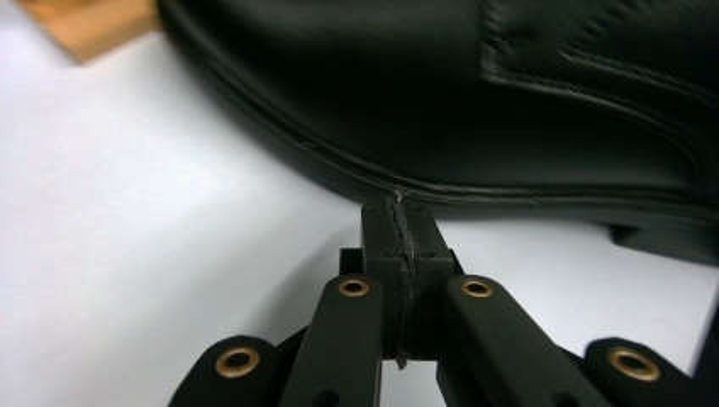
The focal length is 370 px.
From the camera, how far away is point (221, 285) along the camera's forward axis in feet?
0.416

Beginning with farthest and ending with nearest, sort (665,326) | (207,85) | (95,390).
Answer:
(207,85) → (665,326) → (95,390)

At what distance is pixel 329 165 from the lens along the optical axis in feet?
0.421

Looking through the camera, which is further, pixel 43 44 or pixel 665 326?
pixel 43 44

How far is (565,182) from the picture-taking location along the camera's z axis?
0.123 metres

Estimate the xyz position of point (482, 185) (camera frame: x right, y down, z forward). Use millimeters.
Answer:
(43, -6, 128)

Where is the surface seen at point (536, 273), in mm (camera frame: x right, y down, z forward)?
(69, 27, 141)

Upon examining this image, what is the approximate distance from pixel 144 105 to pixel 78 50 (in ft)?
0.133

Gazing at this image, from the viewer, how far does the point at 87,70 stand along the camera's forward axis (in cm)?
16.3

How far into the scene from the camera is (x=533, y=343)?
5.7 cm

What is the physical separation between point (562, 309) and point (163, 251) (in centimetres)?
14.6

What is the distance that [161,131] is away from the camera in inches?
6.02

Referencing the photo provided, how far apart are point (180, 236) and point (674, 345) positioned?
0.604ft

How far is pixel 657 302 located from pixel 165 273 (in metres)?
0.183

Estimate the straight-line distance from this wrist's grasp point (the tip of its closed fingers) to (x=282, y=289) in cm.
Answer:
4.7

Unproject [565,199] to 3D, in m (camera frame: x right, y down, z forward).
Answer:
(0.070, -0.001, 0.123)

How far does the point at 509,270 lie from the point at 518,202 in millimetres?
29

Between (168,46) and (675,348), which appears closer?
(675,348)

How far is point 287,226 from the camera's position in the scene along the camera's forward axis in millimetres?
139

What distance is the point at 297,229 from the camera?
139mm

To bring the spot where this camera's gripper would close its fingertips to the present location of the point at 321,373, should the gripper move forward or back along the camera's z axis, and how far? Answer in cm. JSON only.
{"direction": "back", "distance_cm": 6.0}

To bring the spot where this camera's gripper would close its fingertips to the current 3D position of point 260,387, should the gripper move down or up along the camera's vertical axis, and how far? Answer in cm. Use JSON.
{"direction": "down", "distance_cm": 2.0}

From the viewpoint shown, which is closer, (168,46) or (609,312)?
(609,312)

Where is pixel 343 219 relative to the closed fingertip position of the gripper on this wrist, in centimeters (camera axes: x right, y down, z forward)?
(-1.6, 0.0, 2.3)

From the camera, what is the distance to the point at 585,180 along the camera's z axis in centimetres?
12.1

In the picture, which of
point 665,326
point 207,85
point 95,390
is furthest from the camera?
point 207,85

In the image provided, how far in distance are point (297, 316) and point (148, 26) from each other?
155 mm
